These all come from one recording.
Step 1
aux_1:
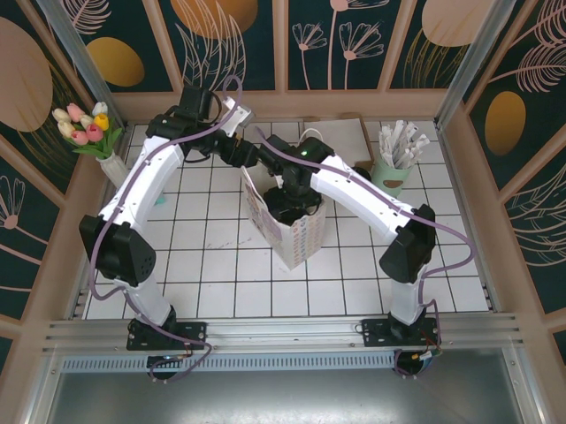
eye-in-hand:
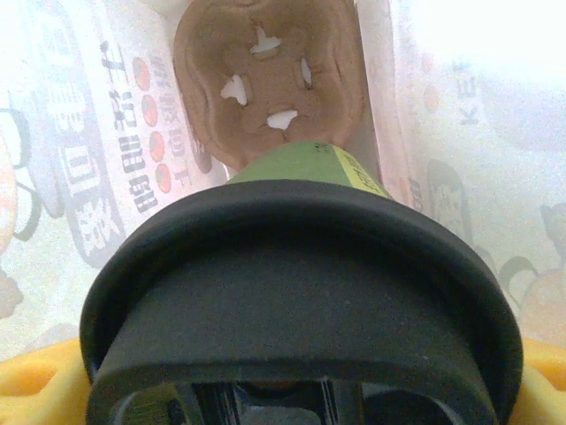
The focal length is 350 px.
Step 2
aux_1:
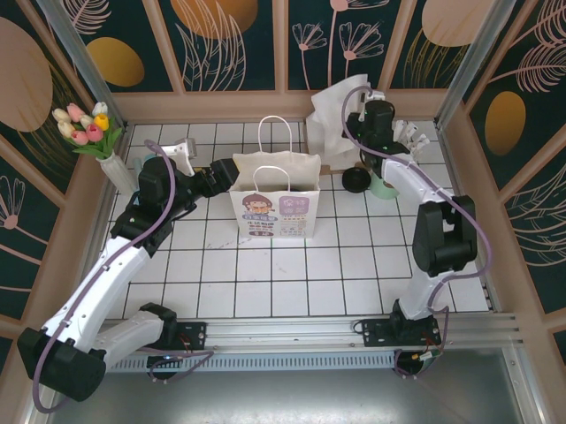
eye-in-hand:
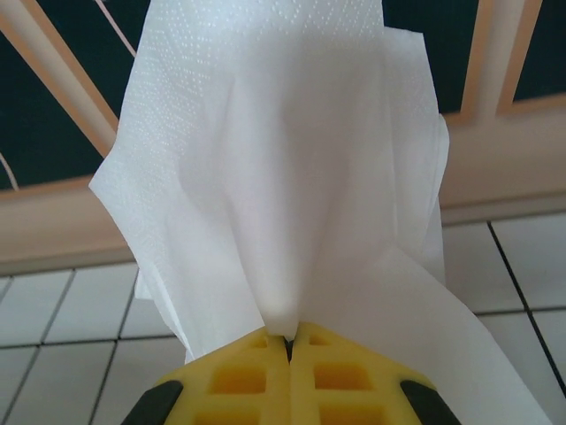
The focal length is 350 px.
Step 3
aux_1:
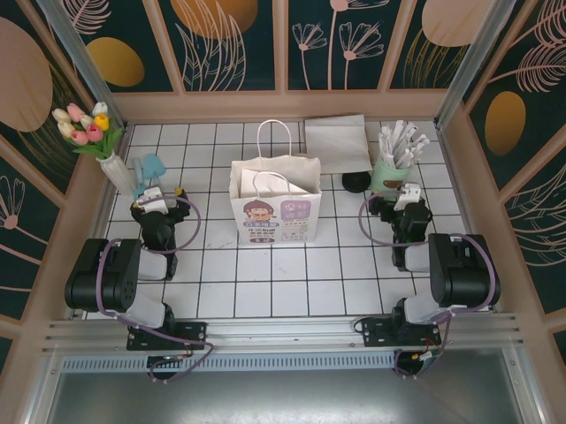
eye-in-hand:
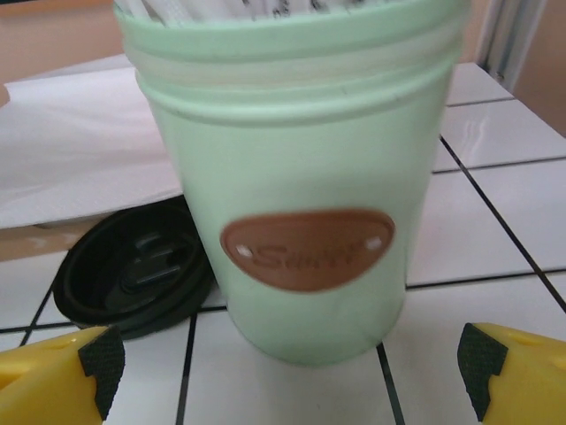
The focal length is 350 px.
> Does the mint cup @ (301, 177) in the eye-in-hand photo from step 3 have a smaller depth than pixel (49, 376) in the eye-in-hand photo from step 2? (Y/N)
Y
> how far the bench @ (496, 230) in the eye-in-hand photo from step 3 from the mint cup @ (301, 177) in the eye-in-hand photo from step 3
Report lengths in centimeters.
18.7 cm
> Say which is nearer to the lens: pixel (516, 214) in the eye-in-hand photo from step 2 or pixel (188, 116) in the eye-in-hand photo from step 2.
pixel (188, 116) in the eye-in-hand photo from step 2
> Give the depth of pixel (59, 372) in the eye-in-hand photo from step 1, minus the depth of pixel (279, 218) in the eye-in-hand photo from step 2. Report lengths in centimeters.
-3.2 cm
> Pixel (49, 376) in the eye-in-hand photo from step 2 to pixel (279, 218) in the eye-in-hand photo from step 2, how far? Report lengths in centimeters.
39.8 cm
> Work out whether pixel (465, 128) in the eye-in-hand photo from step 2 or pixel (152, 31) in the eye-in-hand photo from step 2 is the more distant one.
pixel (465, 128) in the eye-in-hand photo from step 2
